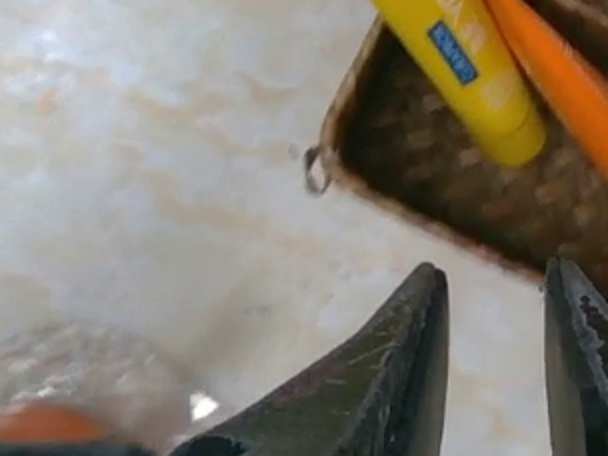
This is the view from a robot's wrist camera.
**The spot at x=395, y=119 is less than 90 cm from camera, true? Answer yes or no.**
yes

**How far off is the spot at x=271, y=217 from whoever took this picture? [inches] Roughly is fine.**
15 in

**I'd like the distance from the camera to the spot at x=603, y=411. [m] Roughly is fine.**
0.08 m

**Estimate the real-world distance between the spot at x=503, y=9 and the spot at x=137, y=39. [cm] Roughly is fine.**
17 cm

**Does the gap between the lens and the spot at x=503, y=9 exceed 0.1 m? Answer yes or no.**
yes

